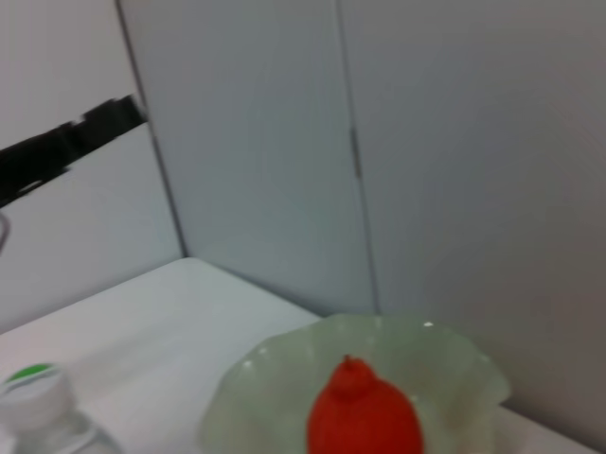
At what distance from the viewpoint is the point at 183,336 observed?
64.8cm

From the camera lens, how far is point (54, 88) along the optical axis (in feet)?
2.44

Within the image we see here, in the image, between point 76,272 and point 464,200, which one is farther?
point 76,272

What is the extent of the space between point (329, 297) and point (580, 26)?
0.39 m

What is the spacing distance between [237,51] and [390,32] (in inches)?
8.52

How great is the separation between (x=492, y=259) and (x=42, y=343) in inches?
21.52

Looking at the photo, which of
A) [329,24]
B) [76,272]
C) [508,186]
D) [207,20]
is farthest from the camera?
[76,272]

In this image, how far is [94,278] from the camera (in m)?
0.83

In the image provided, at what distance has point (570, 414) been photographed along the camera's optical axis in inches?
16.57

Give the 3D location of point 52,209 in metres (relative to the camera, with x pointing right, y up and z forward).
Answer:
(-0.341, 0.025, 0.768)

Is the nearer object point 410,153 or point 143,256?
point 410,153

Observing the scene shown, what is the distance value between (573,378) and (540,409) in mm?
45

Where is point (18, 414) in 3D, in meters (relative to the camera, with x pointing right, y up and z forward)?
(-0.265, -0.170, 0.527)

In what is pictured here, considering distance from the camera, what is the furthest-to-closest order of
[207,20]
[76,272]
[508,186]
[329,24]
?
1. [76,272]
2. [207,20]
3. [329,24]
4. [508,186]

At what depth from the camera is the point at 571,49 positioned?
1.113ft

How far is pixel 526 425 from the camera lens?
1.399 feet

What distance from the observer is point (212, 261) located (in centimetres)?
85.6

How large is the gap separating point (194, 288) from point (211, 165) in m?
0.17

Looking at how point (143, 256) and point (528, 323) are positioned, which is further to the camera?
point (143, 256)

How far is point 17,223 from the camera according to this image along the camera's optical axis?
742 millimetres

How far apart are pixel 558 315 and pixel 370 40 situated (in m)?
0.25

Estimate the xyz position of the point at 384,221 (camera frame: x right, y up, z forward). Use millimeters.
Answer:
(70, 6, 527)

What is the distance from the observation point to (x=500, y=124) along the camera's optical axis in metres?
0.40
